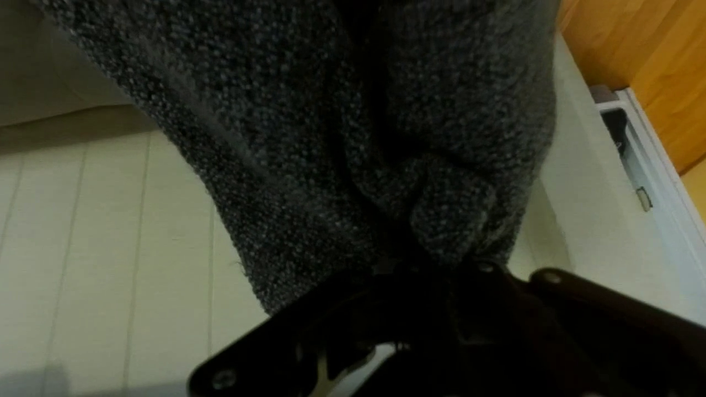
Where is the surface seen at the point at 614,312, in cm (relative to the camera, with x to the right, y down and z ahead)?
(6.6, 2.9, 10.3)

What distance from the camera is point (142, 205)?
0.496 m

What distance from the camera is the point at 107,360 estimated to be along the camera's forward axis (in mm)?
433

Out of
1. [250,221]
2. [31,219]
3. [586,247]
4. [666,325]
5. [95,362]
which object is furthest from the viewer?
[31,219]

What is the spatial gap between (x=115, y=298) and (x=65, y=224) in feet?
0.399

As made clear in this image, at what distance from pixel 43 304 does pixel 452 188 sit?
1.736 ft

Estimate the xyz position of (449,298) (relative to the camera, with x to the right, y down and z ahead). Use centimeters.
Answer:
(2.4, 2.5, 10.4)

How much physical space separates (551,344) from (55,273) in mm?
553

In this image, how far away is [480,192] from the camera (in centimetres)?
11.5

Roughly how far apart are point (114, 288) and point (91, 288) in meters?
0.027

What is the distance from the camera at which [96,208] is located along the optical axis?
0.500 meters

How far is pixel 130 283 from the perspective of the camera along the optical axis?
0.462 meters

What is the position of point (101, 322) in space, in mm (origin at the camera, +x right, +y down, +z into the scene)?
(-281, 135, 448)

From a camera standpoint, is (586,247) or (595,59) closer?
(586,247)

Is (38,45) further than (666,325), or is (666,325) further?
(38,45)

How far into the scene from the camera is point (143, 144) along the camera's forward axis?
0.527 metres

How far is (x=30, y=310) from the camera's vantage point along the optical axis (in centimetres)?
45.9

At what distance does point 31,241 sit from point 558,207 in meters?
0.597

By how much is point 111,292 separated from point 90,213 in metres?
0.107

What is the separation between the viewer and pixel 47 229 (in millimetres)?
494

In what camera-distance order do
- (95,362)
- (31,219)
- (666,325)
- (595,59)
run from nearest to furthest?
(666,325), (95,362), (31,219), (595,59)

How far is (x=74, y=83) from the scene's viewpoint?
1.335 ft

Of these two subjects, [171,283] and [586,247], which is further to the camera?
[171,283]
